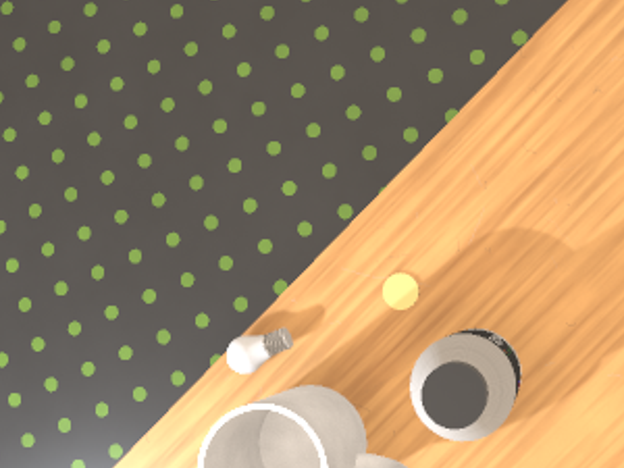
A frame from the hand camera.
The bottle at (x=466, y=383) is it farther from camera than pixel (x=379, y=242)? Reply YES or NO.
NO

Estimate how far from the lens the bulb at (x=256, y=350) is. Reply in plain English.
The bulb at (x=256, y=350) lies at roughly 507 mm from the camera.

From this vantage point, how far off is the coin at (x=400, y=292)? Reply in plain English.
Relative to the camera, the coin at (x=400, y=292) sits at a depth of 502 mm.

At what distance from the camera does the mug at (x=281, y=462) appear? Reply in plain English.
The photo places the mug at (x=281, y=462) at a depth of 514 mm.

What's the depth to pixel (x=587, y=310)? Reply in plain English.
Pixel (x=587, y=310) has a depth from the camera of 472 mm.

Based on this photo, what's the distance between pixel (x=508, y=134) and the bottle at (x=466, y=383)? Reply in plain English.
The vector from pixel (x=508, y=134) to the bottle at (x=466, y=383) has a length of 179 mm.

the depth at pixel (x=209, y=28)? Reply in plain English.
Pixel (x=209, y=28) appears at a camera distance of 554 mm.

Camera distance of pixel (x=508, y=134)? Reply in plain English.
The distance between the lens and pixel (x=508, y=134) is 492 mm.

